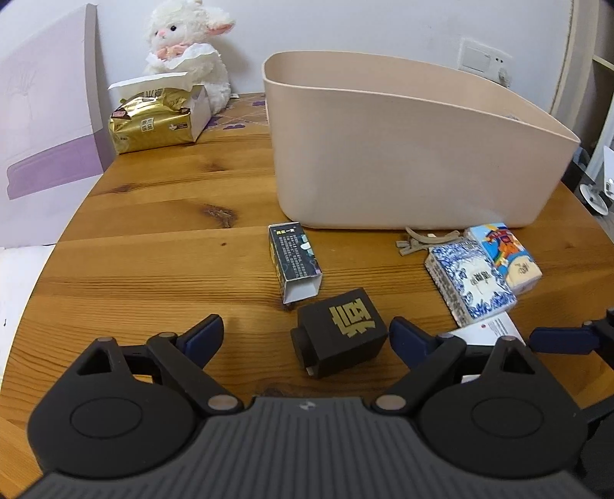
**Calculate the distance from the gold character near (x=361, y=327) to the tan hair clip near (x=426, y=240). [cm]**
11 centimetres

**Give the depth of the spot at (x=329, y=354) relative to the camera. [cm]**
Looks like 13 centimetres.

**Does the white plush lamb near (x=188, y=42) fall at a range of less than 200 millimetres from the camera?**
no

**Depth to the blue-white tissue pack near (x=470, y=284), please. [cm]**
The camera is 17 centimetres from the blue-white tissue pack near (x=470, y=284).

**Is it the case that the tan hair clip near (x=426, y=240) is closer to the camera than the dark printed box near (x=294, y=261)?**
no

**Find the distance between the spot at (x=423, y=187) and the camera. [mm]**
Roughly 192 millimetres.

